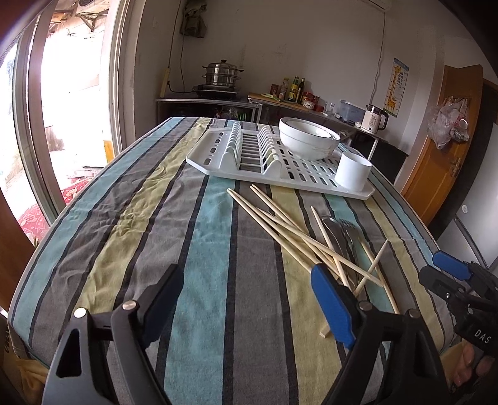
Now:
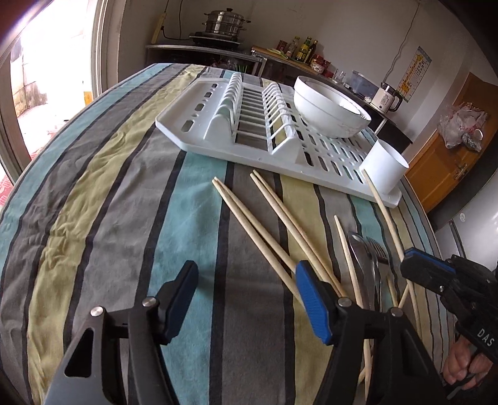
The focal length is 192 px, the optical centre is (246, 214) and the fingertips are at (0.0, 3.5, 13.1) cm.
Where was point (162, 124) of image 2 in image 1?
[190, 160]
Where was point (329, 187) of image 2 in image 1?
[306, 190]
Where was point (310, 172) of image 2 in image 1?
[291, 182]
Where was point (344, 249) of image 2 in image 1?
[319, 224]
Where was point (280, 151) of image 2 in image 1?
[268, 171]
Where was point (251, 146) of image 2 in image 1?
[250, 171]
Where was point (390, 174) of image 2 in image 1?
[357, 175]
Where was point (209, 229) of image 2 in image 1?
[226, 213]
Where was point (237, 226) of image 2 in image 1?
[243, 211]
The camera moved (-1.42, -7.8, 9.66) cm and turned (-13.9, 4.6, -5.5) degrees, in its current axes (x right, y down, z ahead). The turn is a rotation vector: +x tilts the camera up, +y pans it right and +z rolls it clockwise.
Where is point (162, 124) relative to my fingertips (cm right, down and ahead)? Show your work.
Same point in image 1: (190, 160)
Lens distortion: too large to triangulate
Depth by eye: about 18.3 cm
Right of the camera: about -9.5 cm
Down from the camera: about -10.1 cm
From the fingertips = (right, down, depth) - fingertips = (-9.5, -10.1, 18.3) - (0.0, 3.5, 13.1) = (-9.5, -13.6, 5.2) cm
Would the fingertips close on that exact spot? no
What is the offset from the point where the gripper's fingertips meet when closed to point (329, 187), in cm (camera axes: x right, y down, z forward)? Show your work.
Same point in image 1: (306, 190)
Lens distortion: small
Without the rotation = (306, 190) rotated by (13.9, -4.6, 5.5) degrees = (297, 147)
Shift in y = 147 - 187 = -40 px
Pixels from centre = 147 - 214 = -67 px
Depth = (focal length * move down - pixels from centre * move ahead) / shift = (192 * (-7.8) - (-67) * 9.66) / (-40) = (-1497.6 - (-647.22)) / (-40) = -850.38 / (-40) = 21.3 cm
Right of the camera: about 9.9 cm
Down from the camera: about -3.2 cm
From the fingertips = (right, down, depth) - fingertips = (9.9, -3.2, 21.3) - (0.0, 3.5, 13.1) = (9.9, -6.7, 8.2) cm
Would the fingertips close on that exact spot? no
